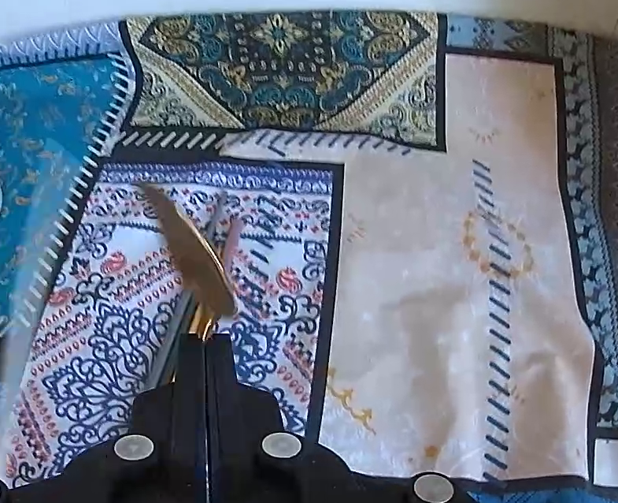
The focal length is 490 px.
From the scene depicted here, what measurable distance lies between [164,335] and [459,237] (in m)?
0.186

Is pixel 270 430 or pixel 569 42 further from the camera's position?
pixel 569 42

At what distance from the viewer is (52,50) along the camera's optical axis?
1.101 feet

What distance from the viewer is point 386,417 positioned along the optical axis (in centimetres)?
23.8

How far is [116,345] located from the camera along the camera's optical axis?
25.6 cm

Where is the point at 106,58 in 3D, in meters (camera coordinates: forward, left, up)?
(0.351, 0.161, 0.160)

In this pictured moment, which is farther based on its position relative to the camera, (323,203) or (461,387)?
(323,203)

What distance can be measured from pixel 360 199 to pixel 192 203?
10.9 centimetres

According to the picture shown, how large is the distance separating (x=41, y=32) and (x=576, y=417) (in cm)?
48.6

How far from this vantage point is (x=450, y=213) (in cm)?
30.2

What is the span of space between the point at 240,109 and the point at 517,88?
0.706ft

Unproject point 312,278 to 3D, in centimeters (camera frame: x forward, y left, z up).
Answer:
(28.2, -0.2, -1.6)

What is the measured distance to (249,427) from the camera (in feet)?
0.279

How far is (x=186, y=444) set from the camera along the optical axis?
0.078m

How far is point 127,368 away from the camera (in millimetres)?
250

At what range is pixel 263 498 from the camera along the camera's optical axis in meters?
0.071

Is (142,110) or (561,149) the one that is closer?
(561,149)
